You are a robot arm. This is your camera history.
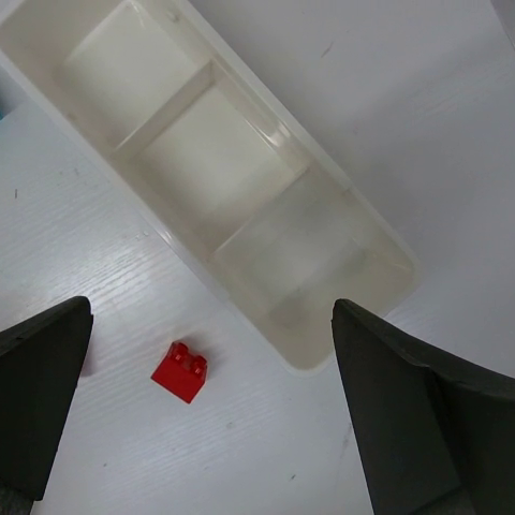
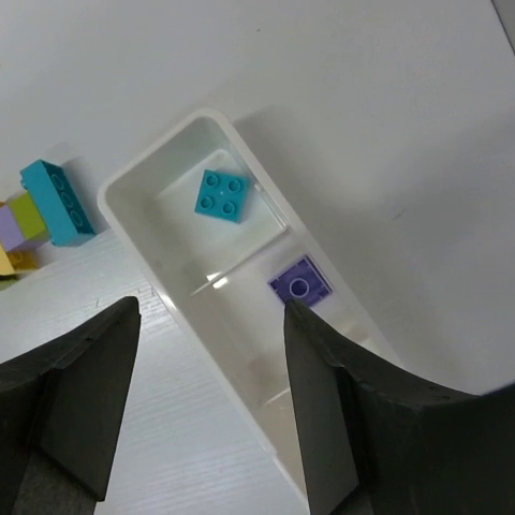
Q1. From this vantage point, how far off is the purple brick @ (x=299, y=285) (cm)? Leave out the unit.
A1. 28.7

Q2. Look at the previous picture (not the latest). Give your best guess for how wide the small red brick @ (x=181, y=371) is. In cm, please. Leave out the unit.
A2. 3.1

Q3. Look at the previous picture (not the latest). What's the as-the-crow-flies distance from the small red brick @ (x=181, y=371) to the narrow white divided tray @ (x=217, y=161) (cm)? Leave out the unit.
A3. 14.3

